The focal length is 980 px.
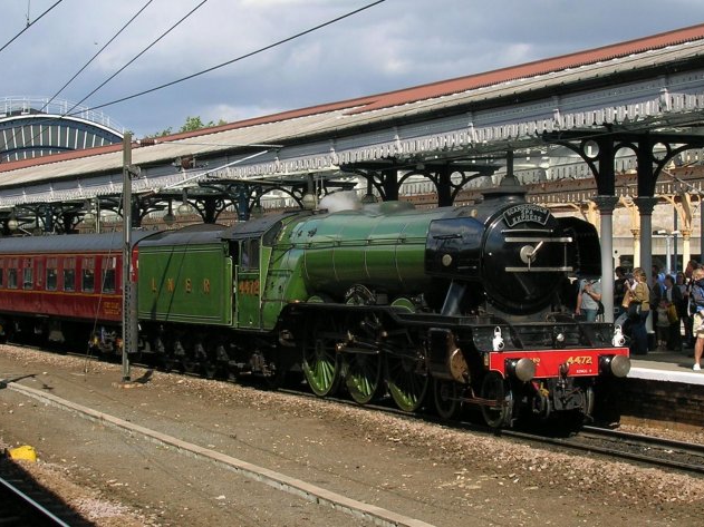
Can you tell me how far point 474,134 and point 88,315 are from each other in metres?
11.7

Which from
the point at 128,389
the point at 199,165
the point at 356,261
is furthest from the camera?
the point at 199,165

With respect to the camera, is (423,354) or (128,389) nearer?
(423,354)

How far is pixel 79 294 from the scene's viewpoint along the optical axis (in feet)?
82.4

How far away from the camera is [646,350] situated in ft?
55.4

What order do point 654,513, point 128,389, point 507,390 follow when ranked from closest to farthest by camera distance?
point 654,513
point 507,390
point 128,389

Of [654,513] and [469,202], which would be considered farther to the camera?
[469,202]

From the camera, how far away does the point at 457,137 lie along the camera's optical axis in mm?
18192

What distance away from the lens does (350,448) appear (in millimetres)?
12422

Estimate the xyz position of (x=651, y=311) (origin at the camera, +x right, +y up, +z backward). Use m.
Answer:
(5.30, -0.85, -17.56)

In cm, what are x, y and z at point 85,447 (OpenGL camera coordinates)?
(-344, -238, -1252)

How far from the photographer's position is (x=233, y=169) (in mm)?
26355

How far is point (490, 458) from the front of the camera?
11645mm

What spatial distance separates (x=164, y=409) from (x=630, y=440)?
7.39 m

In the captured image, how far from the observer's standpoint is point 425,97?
2297 cm

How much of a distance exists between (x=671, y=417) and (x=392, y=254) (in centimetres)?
454

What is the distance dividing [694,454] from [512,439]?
226cm

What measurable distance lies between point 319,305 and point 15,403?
557cm

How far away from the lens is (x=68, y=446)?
12633 mm

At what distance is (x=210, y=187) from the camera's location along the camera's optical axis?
28.1m

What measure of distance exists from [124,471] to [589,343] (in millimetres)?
6371

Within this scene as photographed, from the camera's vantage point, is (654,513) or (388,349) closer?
(654,513)

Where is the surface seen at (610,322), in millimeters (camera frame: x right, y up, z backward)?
(3896, -891, -14876)
